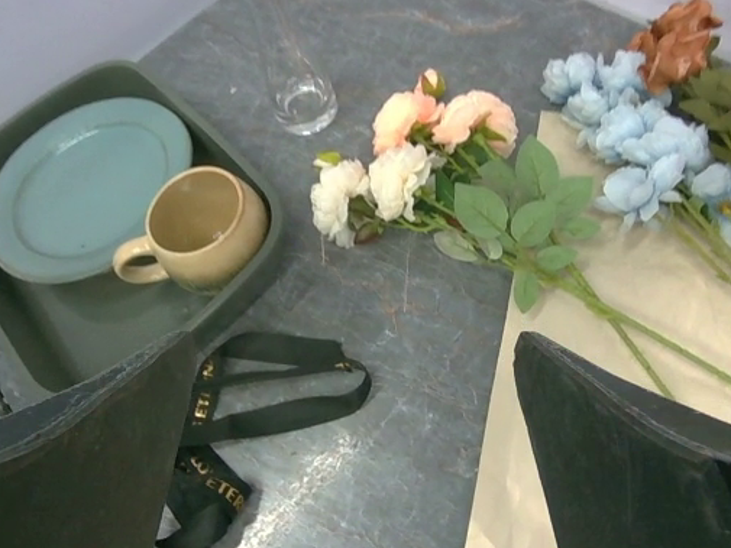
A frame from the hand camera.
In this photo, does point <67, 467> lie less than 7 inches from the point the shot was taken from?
yes
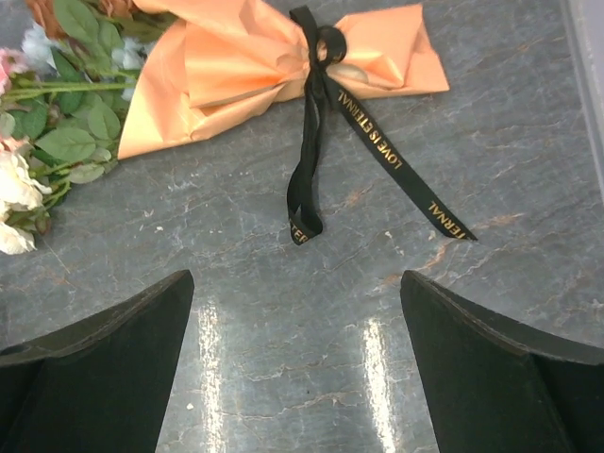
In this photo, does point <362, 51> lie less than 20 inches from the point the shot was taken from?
yes
